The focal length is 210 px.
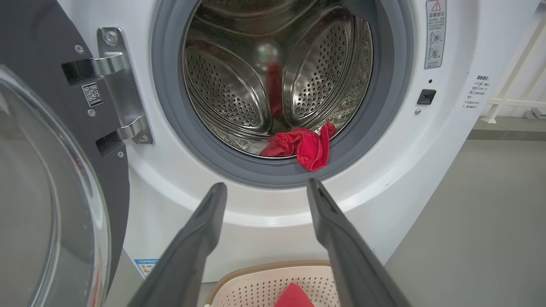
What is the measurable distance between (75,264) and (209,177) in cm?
18.0

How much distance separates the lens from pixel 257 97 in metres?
0.615

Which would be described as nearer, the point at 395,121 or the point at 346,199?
the point at 395,121

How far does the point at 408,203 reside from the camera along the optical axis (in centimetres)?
38.9

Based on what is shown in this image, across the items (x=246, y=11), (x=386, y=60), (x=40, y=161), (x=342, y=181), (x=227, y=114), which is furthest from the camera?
(x=227, y=114)

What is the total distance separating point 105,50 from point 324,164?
1.047 feet

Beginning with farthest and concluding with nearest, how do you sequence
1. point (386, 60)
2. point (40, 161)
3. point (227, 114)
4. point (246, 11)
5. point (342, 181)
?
point (227, 114) > point (246, 11) > point (342, 181) > point (386, 60) > point (40, 161)

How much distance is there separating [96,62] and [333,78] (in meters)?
0.537

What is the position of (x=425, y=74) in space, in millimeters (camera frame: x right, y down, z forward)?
(207, -98, 276)

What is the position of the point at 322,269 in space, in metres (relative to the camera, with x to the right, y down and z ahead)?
(0.101, 0.241, 0.410)

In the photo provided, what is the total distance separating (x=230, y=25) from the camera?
1.616ft

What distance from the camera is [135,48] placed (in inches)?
8.82

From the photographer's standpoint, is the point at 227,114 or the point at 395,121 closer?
the point at 395,121

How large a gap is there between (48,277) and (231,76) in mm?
516

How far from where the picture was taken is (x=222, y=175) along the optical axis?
0.333 metres

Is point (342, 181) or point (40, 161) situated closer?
point (40, 161)

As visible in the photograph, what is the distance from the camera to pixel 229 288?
38.1 centimetres

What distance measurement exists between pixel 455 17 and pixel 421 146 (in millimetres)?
178

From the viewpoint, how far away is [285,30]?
508 mm

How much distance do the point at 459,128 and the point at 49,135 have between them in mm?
481

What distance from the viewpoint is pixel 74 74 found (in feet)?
0.584

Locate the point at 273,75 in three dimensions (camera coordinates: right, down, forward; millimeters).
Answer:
(6, -198, 580)

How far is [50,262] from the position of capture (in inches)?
6.49
